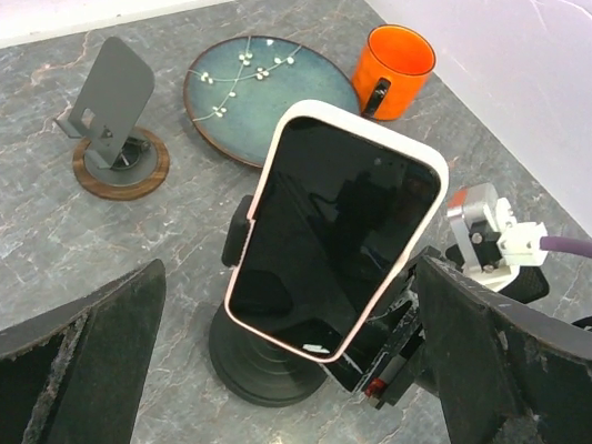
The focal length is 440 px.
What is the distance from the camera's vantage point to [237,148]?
47.3 cm

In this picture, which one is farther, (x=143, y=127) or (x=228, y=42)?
(x=228, y=42)

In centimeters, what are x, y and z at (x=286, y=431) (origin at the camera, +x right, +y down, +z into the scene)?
(-0.8, 17.5, 36.4)

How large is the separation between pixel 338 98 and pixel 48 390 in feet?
1.67

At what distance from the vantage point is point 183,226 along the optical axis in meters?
0.43

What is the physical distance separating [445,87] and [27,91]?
54.2 cm

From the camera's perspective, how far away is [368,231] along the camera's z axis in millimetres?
193

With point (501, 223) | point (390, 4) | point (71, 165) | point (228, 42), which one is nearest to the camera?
point (501, 223)

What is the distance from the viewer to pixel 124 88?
1.196 ft

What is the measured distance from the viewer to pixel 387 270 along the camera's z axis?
7.93 inches

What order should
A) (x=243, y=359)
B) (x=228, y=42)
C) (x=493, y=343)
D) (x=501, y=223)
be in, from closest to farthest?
1. (x=493, y=343)
2. (x=501, y=223)
3. (x=243, y=359)
4. (x=228, y=42)

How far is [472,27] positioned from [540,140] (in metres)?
0.19

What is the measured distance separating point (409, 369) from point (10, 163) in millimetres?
410

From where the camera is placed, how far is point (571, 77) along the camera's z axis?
1.772 ft

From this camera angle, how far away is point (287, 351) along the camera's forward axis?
1.221 ft

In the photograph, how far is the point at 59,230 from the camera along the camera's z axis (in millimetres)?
402

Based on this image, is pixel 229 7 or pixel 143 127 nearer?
pixel 143 127

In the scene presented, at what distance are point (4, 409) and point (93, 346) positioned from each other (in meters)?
0.03

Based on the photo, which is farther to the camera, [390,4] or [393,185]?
[390,4]

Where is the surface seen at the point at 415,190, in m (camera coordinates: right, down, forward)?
(0.049, -0.013, 0.176)

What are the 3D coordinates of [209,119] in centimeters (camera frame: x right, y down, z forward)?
(-9.7, -11.5, 48.4)

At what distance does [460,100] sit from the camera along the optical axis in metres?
0.63

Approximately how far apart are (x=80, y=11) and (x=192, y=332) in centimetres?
43.0
